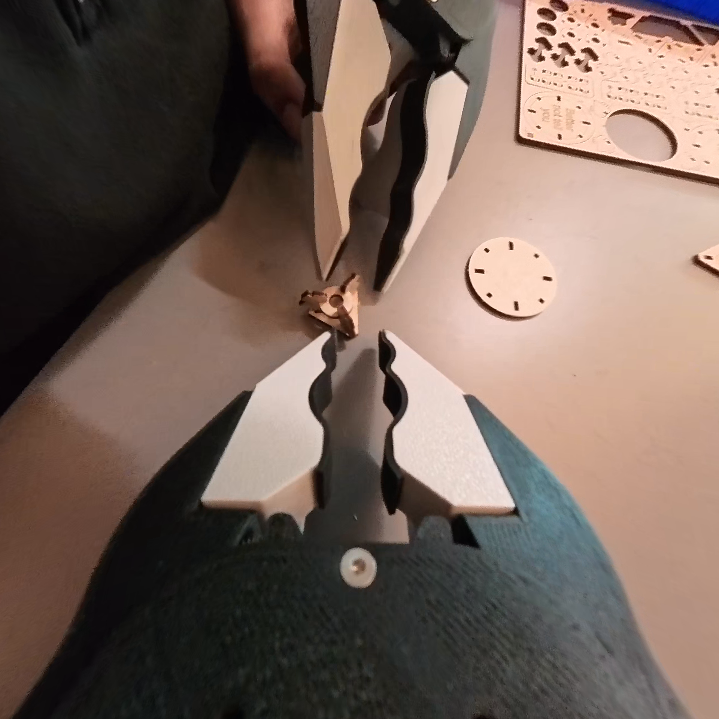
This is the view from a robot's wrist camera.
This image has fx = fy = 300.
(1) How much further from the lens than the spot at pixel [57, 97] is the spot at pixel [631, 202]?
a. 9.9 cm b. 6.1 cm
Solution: a
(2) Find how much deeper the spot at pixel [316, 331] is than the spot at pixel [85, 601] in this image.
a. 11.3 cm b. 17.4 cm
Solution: a
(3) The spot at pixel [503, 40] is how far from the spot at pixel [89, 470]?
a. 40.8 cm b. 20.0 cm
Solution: a
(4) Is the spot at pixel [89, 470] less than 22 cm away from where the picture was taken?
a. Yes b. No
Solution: a
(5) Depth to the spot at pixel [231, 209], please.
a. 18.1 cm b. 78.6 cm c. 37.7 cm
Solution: a
